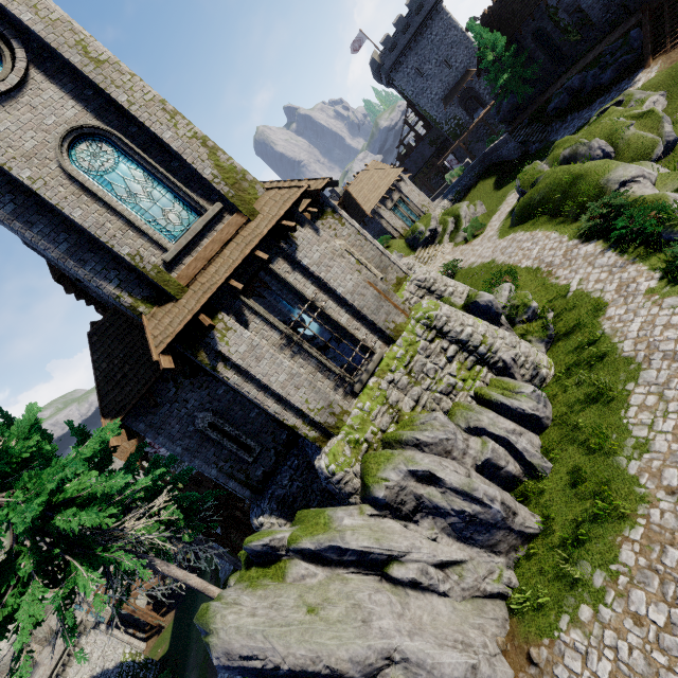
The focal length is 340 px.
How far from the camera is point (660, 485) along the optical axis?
7.80 metres

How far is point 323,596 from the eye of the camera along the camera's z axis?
8.47 metres

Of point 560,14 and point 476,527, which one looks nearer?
point 476,527

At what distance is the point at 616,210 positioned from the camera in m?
14.5

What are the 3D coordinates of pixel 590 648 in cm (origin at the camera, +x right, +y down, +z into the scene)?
(531, 654, 716)

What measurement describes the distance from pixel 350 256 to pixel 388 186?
25475mm

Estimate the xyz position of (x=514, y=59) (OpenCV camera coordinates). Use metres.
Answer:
(16.91, -26.92, 32.69)

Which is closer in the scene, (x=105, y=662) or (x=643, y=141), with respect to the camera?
(x=643, y=141)

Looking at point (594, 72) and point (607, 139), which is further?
point (594, 72)

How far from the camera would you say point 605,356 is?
434 inches

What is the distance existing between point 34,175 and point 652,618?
1711 cm

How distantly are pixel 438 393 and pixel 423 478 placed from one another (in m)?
3.21

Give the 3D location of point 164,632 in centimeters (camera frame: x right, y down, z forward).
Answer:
(-1849, 3119, 3597)

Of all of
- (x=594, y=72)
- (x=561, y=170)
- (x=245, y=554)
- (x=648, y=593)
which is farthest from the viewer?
(x=594, y=72)

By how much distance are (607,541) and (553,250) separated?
43.0ft

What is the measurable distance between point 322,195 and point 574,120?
25904 millimetres

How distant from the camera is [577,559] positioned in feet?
26.7

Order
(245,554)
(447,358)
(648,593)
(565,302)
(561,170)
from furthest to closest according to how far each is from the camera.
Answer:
1. (561,170)
2. (565,302)
3. (447,358)
4. (245,554)
5. (648,593)

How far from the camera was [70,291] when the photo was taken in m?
14.4

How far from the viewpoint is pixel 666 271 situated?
11.4 metres

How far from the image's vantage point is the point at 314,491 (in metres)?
12.9

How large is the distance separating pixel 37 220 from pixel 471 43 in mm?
59724

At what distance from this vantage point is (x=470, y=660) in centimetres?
751
